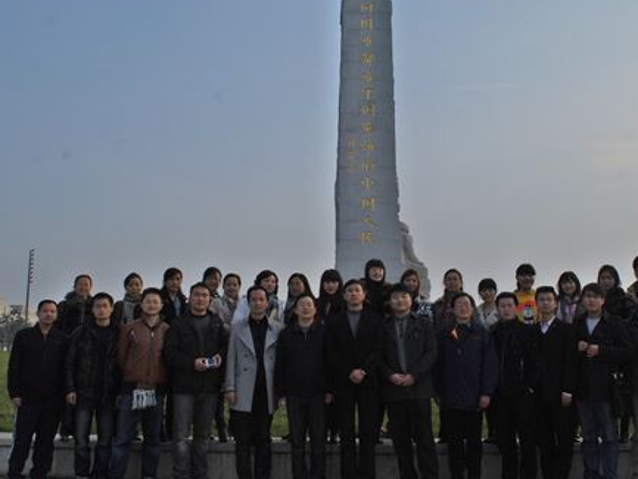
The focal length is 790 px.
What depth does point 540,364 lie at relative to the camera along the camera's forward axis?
5.34 meters

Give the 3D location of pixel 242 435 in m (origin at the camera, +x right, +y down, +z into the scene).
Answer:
(-0.53, 1.35, 5.45)

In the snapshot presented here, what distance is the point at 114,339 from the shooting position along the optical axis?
5.59 meters

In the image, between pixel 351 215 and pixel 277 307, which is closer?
pixel 277 307

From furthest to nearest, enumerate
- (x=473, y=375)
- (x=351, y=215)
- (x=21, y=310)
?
(x=21, y=310), (x=351, y=215), (x=473, y=375)

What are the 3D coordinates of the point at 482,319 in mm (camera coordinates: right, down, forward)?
(1278, 621, 6117)

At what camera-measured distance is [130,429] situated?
5.51m

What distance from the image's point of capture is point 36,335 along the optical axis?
5.70m

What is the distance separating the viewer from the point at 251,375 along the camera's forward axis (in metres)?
5.47

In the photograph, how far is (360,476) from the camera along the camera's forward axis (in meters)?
5.47

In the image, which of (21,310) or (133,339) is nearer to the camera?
(133,339)

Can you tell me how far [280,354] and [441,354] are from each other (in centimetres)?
112

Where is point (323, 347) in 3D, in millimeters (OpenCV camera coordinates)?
(32, 741, 5438)

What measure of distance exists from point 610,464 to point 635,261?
1.52 metres

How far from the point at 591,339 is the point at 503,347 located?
23.4 inches

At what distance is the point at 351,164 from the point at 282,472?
666 cm

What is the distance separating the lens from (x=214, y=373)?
18.2 ft

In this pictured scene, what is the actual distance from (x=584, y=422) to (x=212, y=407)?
2586 mm

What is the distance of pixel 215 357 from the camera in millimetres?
5507

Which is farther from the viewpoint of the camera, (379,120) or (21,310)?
(21,310)

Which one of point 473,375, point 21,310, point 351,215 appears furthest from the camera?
point 21,310

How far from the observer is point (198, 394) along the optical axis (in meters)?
5.50

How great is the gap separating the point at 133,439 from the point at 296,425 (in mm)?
1306
